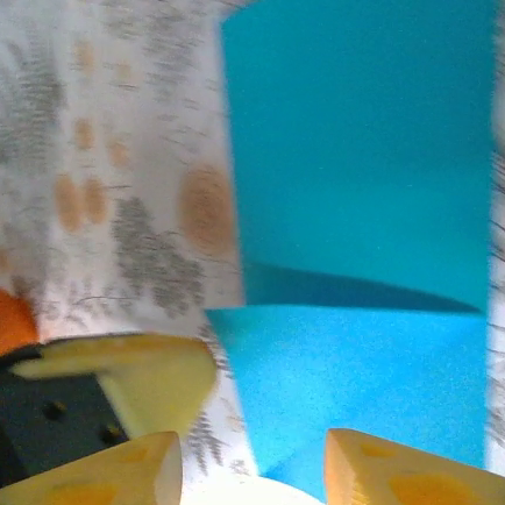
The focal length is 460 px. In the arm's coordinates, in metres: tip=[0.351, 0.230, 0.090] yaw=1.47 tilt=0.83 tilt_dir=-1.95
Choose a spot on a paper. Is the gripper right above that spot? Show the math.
Paper: at (362, 151)
Going straight down, the gripper lands at: (424, 349)
Offset right in the picture: about -0.024 m
Offset up in the picture: about 0.061 m
Picture right, in the arm's axes = (cos(yaw), sin(yaw)) = (cos(1.47), sin(1.47)) = (0.101, 0.995)
Picture up, in the arm's axes = (-sin(yaw), cos(yaw)) = (-0.995, 0.101)
Move = offset right * picture right + offset up * picture up = -0.024 * (0.101, 0.995) + 0.061 * (-0.995, 0.101) = (-0.063, -0.018) m
New position = tip + move = (0.351, 0.230) + (-0.063, -0.018) = (0.288, 0.212) m
Length of the move = sqrt((-0.063)^2 + (-0.018)^2) = 0.066 m
Lined up (within 0.02 m)? 0.066 >= 0.02, so no
